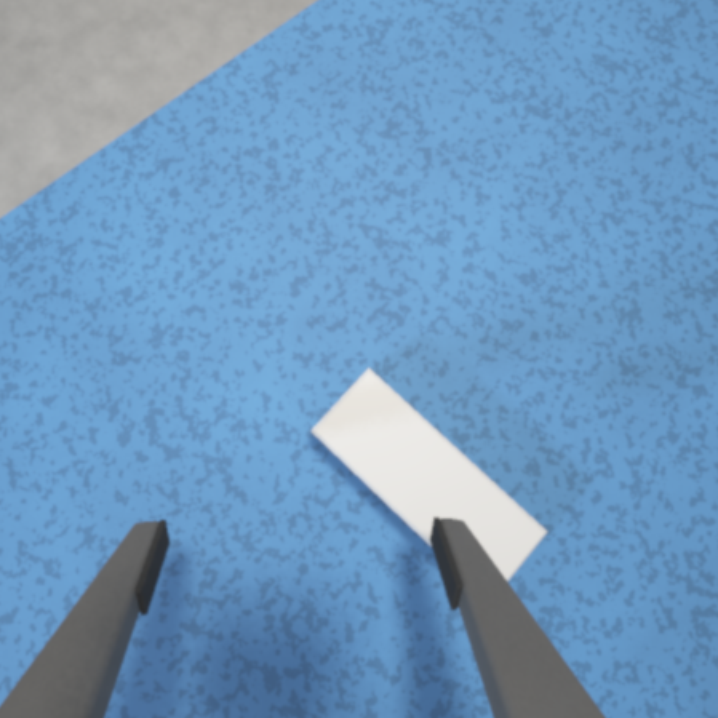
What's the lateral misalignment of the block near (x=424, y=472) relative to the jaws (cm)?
right by 4.3
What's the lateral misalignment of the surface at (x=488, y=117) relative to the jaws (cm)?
right by 8.4
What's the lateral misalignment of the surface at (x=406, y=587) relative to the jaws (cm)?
right by 3.8
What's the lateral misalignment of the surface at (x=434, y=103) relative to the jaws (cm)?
right by 6.0
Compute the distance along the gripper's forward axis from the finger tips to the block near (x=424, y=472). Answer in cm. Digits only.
2.9
